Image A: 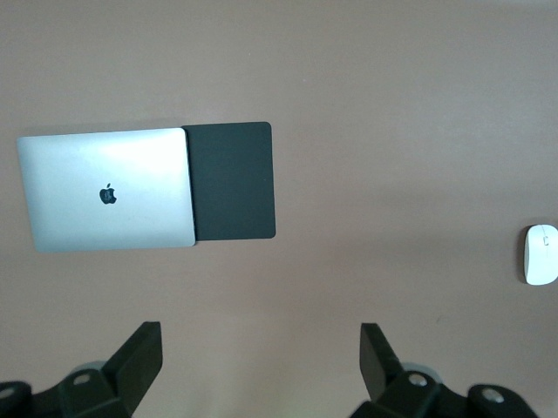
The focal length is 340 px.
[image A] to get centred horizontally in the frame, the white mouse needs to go left.
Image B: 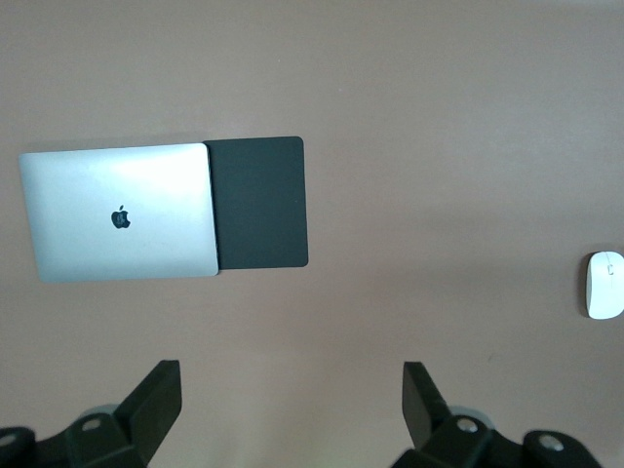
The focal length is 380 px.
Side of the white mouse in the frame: right.
